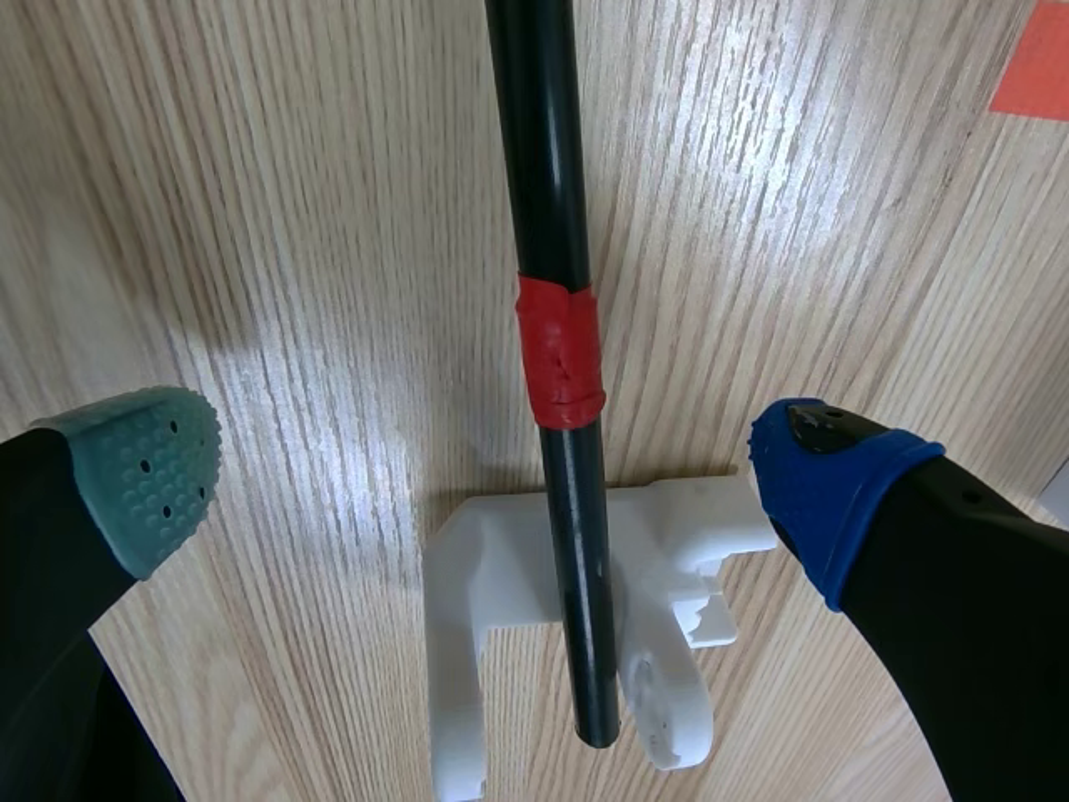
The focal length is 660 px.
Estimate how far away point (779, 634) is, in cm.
23.1
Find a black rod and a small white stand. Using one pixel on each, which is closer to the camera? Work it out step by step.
Black rod: pixel (553, 219), depth ≈ 9.4 cm
Small white stand: pixel (483, 620), depth ≈ 15.5 cm
Depths: 9.4 < 15.5
Answer: black rod
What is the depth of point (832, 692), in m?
0.268
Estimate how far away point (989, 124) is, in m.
0.126
